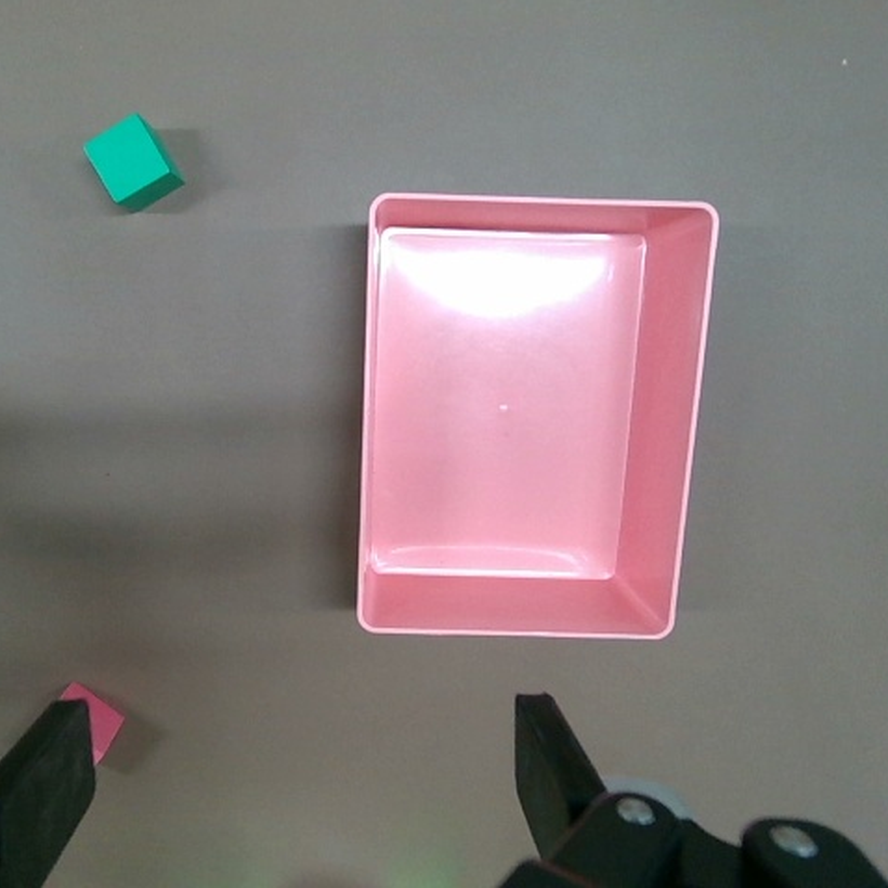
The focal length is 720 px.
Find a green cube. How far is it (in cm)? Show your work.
Position in the image: (130, 162)
Endpoints: (101, 183), (165, 145)
Span in pixels = √((165 - 101)² + (183 - 145)²) = 74 px
Real span ≈ 5.7 cm
Distance = focal length · real span / span in pixels = 720 · 5.7 / 74 = 55.5 cm
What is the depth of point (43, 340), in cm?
60.9
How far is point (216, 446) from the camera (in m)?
0.624
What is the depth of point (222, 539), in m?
0.639
